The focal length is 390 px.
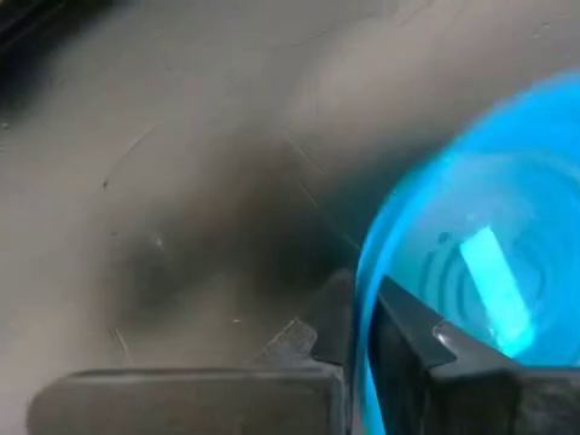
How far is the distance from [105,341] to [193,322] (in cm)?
2.6

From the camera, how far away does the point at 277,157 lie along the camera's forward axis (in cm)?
11.6

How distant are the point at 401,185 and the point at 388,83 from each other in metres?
0.031

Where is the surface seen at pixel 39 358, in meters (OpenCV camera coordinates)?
(-0.073, 0.041, 0.119)

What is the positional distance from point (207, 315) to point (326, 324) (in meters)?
0.059

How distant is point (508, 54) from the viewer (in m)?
0.116

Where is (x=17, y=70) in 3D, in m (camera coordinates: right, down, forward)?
(-0.072, -0.039, 0.110)

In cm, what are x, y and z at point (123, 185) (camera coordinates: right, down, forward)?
(-4.7, -0.9, 11.4)

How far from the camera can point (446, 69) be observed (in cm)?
11.6

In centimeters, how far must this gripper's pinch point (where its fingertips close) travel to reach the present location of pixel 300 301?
2.1

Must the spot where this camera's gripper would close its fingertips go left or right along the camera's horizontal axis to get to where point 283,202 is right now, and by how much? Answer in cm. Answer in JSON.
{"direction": "left", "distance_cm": 2.1}

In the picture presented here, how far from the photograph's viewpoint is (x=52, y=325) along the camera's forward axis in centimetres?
11.7

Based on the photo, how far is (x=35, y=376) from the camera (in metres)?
0.118

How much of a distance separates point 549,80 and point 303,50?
0.258ft

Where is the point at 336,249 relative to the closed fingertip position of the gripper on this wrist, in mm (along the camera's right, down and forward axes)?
(-5, -10, 11)

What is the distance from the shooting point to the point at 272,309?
0.395 ft

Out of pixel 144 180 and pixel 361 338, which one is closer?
pixel 361 338

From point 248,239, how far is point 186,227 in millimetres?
18

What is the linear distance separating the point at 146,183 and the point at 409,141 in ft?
0.256

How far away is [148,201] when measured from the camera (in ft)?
0.377

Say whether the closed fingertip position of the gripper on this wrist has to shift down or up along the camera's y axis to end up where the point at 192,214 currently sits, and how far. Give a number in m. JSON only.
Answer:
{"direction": "up", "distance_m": 0.021}

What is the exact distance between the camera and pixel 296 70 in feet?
0.373

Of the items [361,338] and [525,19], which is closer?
[361,338]

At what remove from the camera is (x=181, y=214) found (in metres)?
0.116
